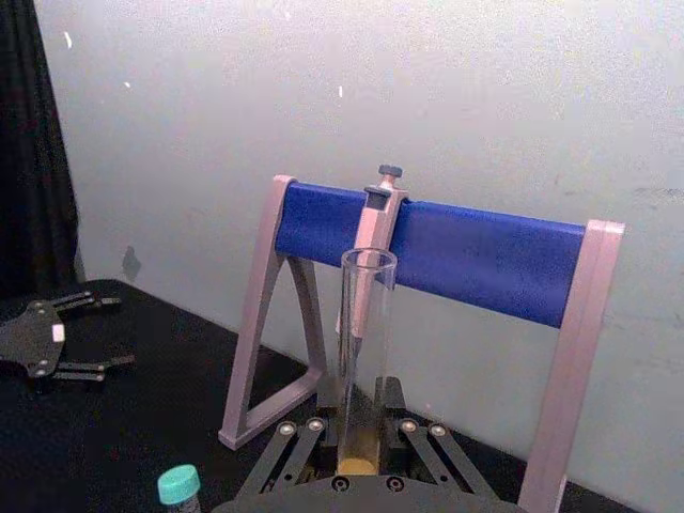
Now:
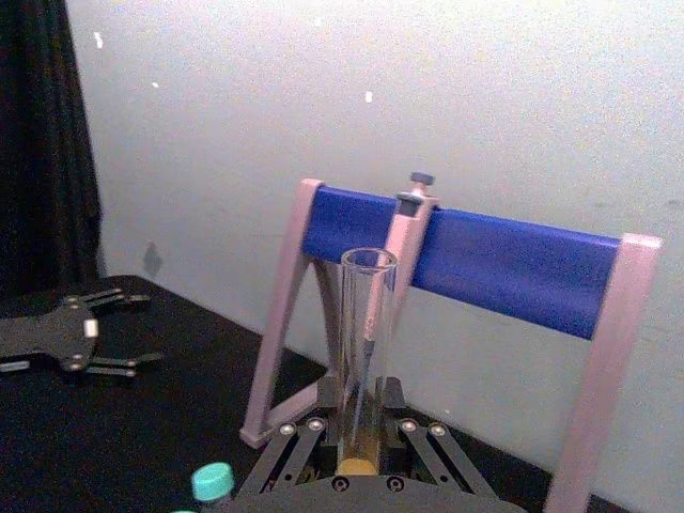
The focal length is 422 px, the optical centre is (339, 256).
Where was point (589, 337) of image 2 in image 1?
[558, 325]
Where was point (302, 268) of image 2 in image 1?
[277, 266]
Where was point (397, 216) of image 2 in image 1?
[365, 209]
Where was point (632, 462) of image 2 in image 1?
[608, 448]
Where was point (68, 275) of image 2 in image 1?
[45, 280]
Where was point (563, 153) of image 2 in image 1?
[532, 143]
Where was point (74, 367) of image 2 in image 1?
[40, 373]
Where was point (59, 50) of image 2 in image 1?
[27, 51]
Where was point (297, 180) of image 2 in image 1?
[269, 176]
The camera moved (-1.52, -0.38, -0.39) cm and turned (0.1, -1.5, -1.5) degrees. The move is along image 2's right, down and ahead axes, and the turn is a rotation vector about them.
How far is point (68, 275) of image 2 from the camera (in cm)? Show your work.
Same point in image 1: (45, 280)
Lens distortion: small
Without the rotation = (45, 280) rotated by (-0.1, 1.5, 1.5) degrees = (61, 273)
Disparity in x = 61 - 68 = -7 px, too small to triangulate
Estimated depth ≈ 93.9 cm
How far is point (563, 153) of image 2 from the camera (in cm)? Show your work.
Same point in image 1: (532, 143)
Lens distortion: small
Without the rotation = (532, 143) rotated by (-0.1, 1.5, 1.5) degrees = (548, 148)
Disparity in x = 548 - 563 = -15 px
Pixels from centre = 548 - 339 = 209 px
Depth = (focal length * move right - pixels from centre * move ahead) / disparity = (422 * (-1.52) - 209 * (-0.39)) / (-15) = (-641.44 - (-81.51)) / (-15) = -559.93 / (-15) = 37.3 cm
